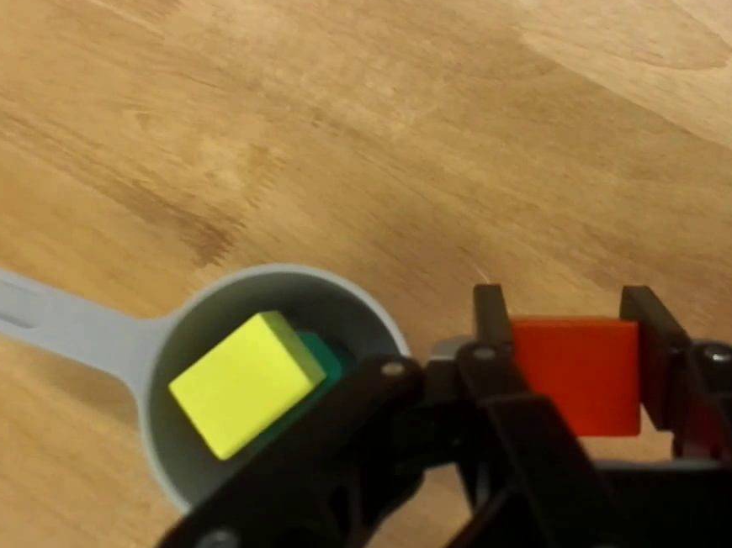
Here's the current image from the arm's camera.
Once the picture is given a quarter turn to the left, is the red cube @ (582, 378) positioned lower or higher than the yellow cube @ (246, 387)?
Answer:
higher
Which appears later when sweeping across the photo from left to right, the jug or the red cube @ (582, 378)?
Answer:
the red cube
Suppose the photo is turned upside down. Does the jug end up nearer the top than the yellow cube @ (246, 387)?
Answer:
no
